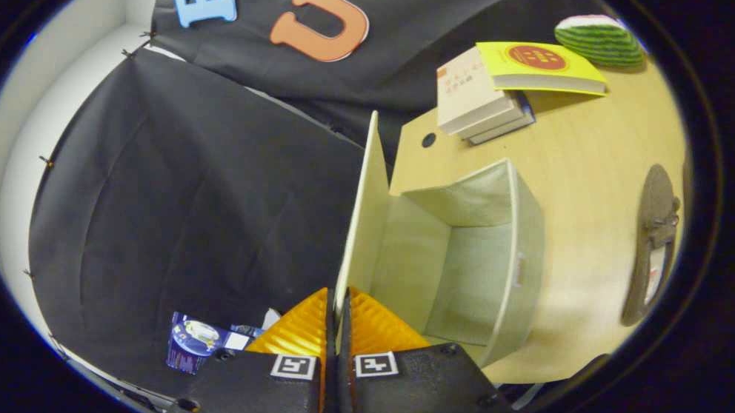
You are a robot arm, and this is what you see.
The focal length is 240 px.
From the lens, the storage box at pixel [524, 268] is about 0.22 m away.
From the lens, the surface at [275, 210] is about 0.92 m away.
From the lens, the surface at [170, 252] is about 0.69 m away.
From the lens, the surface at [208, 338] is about 0.55 m away.
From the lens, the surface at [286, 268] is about 0.94 m away.
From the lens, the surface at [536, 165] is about 0.38 m away.
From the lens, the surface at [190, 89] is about 0.71 m away.
